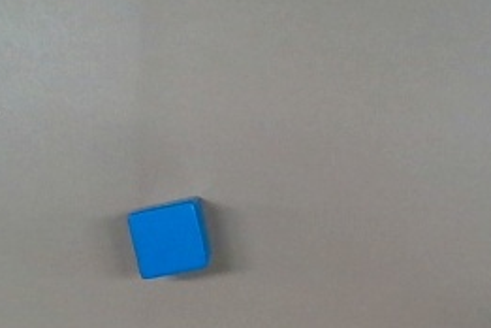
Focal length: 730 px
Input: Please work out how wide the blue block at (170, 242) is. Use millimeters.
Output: 52
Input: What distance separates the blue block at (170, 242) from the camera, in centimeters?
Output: 52.4
